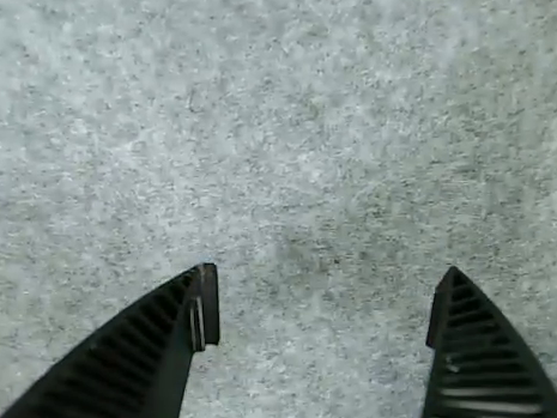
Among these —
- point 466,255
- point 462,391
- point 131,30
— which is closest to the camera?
point 462,391

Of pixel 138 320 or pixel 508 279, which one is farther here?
pixel 508 279

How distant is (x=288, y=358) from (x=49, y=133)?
11.7 cm

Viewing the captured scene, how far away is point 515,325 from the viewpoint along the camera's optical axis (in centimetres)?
20.8

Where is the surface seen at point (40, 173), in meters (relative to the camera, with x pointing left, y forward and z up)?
(0.073, 0.162, 0.011)

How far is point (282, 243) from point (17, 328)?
99 mm

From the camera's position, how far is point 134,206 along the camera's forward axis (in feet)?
0.557

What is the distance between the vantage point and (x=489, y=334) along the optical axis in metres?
0.104

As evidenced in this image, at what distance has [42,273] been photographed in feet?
0.587

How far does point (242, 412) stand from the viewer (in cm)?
21.8

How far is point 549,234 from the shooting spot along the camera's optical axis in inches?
7.45

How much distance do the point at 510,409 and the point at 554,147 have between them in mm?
110

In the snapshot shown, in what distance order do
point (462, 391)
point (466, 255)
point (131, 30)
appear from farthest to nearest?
point (466, 255), point (131, 30), point (462, 391)

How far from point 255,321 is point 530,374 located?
0.376 ft

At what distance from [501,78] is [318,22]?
0.183 feet

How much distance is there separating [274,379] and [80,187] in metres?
0.104

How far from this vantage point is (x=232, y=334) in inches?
7.81

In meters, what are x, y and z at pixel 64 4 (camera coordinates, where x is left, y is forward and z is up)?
(0.057, 0.139, 0.054)

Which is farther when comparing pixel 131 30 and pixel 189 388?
pixel 189 388

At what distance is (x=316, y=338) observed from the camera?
0.664 feet

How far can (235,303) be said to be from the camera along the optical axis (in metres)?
0.191

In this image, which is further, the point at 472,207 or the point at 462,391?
the point at 472,207

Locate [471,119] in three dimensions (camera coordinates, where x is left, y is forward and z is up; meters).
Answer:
(-0.057, 0.165, 0.027)
